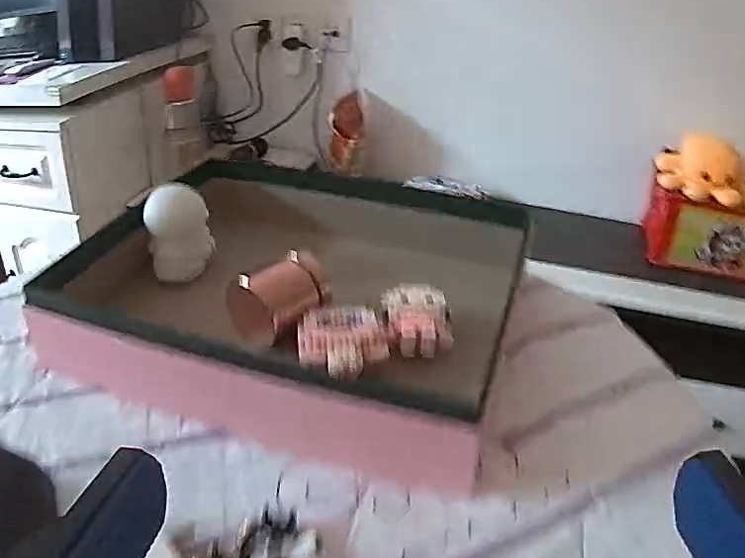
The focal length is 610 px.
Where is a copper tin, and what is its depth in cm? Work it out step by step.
Location: (265, 300)
Edge pixels: (235, 326), (318, 262)
Apparent size = sqrt((318 - 235)^2 + (326 - 262)^2) = 105 px
Actual size: about 6.5 cm
Depth = focal length * actual size / apparent size = 610 * 6.5 / 105 = 37.8 cm
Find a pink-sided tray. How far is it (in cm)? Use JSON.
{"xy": [122, 331], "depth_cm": 29.9}
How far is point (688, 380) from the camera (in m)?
1.075
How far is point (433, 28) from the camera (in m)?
1.265
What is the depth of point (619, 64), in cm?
121.0
